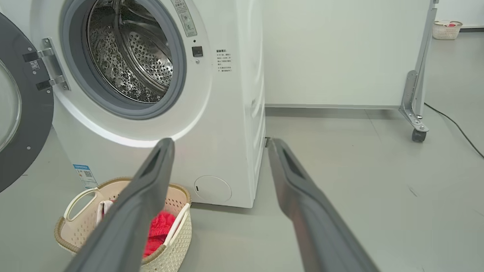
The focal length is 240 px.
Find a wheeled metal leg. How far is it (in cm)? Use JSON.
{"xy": [414, 118], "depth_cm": 91.1}
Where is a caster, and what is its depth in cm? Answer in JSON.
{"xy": [418, 136], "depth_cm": 85.5}
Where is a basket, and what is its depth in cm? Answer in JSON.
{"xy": [160, 265], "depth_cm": 45.0}
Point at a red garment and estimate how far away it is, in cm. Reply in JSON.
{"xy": [156, 237], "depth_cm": 56.2}
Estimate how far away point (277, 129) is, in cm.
105.6
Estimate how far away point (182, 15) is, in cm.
46.0
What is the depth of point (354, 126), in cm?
99.7
